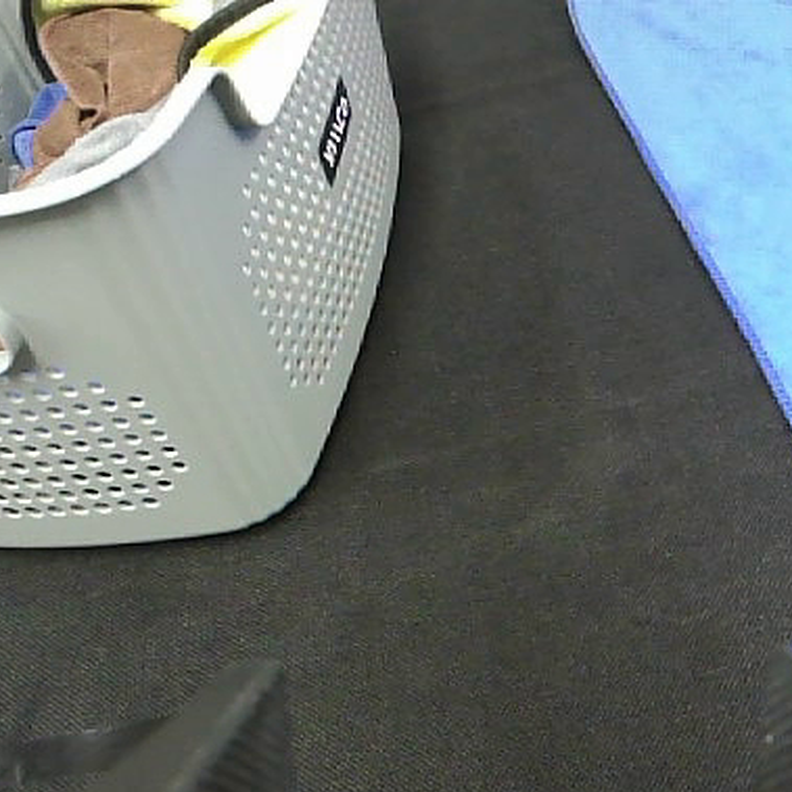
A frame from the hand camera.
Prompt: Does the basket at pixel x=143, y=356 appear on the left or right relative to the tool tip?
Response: left

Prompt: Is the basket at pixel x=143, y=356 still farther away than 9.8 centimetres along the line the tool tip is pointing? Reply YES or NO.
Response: YES

